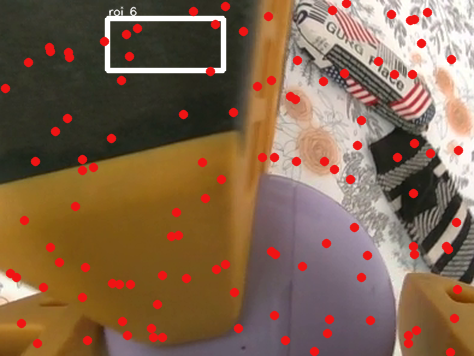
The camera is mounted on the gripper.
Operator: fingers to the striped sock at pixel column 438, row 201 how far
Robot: That's about 36.7 centimetres.
